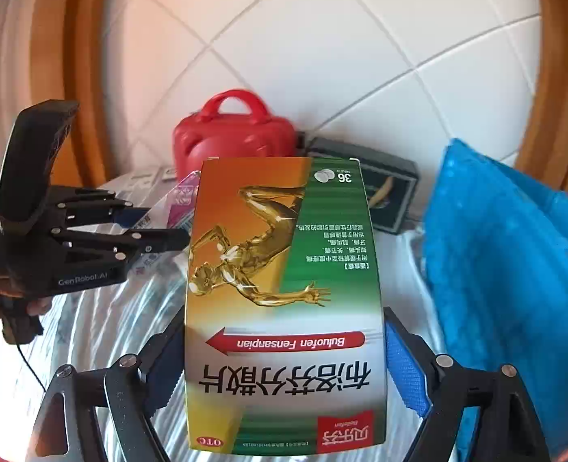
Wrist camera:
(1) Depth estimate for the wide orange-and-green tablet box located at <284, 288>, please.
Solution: Estimated at 10 cm.
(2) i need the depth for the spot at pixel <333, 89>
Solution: Maybe 62 cm.
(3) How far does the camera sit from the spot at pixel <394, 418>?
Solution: The depth is 26 cm.
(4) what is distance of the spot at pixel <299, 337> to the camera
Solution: 9 cm or so.
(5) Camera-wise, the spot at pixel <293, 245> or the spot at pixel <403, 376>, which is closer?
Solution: Closer: the spot at pixel <403, 376>
